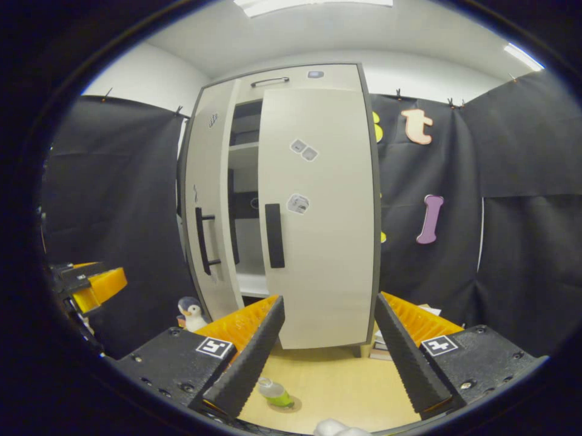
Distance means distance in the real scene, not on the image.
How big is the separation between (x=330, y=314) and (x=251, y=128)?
79.0 cm

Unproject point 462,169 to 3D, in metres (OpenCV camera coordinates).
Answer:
(0.945, -0.327, 0.739)

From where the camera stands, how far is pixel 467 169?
722 millimetres

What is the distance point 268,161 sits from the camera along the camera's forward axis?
40.7 centimetres

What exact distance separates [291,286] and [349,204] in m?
0.250

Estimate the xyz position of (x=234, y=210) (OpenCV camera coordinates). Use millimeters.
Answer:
(-237, -36, 784)

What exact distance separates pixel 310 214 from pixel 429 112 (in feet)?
3.657

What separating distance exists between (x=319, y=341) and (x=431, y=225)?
85.8 cm

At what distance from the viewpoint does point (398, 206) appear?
2.895ft

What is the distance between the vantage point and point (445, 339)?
51 millimetres

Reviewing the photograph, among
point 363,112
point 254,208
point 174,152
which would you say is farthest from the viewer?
point 174,152

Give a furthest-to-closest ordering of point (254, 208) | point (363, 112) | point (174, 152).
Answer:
point (174, 152), point (254, 208), point (363, 112)

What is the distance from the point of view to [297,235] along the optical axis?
41.6 cm

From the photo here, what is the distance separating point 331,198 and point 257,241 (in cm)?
46.2

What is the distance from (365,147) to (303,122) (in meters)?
0.158

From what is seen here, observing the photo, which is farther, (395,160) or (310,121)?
(395,160)

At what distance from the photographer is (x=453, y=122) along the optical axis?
73.2 centimetres

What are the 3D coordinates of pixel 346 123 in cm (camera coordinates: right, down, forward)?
(11.9, -25.1, 38.9)

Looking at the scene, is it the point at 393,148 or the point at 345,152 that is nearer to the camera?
the point at 345,152

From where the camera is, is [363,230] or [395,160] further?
[395,160]

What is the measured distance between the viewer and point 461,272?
2.539ft

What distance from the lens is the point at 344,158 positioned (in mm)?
395

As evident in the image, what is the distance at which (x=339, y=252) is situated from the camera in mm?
413
